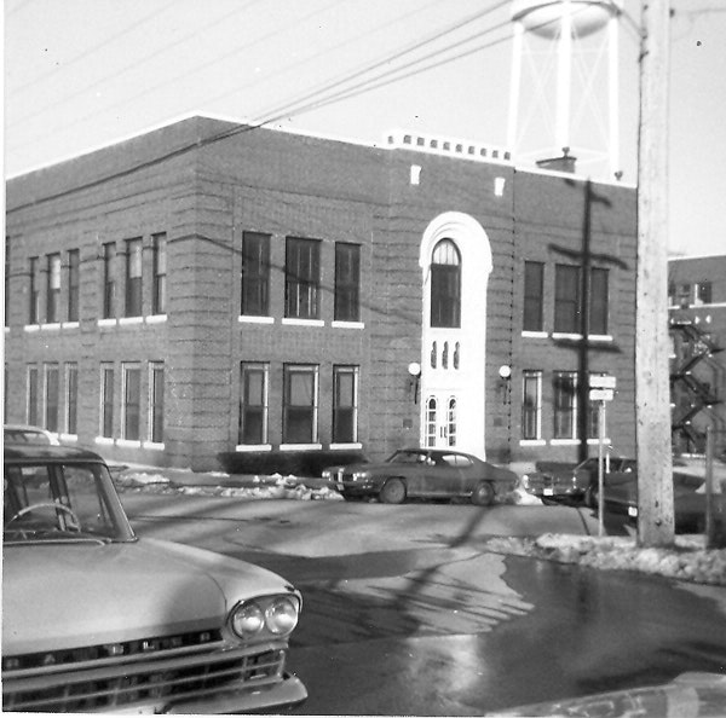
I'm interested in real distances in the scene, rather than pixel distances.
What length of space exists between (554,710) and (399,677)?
2178 millimetres

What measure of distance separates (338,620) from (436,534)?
245 inches

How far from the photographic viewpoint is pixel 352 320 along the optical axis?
25.8 meters

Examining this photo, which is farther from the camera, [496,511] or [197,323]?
[197,323]

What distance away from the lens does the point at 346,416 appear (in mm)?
25578

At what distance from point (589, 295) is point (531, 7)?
12817 millimetres

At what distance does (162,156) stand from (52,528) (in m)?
18.7

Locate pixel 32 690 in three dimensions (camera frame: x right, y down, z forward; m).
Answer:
(-1.27, 1.28, 4.38)

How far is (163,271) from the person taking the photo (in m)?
23.5

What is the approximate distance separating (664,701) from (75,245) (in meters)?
19.4

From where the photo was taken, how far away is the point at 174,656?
15.3 feet

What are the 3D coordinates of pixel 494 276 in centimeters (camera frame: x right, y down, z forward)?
(316, -199, 2731)

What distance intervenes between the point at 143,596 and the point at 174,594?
0.15 meters

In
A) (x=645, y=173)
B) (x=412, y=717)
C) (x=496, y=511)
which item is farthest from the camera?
(x=496, y=511)

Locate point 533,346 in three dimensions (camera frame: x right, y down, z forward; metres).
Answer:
(4.24, -0.32, 28.31)

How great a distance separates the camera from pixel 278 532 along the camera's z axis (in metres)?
14.8

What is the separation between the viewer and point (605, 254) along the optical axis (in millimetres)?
28781

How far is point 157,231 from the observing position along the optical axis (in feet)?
76.0

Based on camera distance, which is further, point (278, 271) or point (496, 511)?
point (278, 271)

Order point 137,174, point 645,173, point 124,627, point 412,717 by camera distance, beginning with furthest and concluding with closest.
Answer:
point 137,174, point 645,173, point 412,717, point 124,627

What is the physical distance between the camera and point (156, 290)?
77.7 ft

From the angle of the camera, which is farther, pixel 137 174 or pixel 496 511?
pixel 137 174

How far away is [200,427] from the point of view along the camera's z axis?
22938 mm
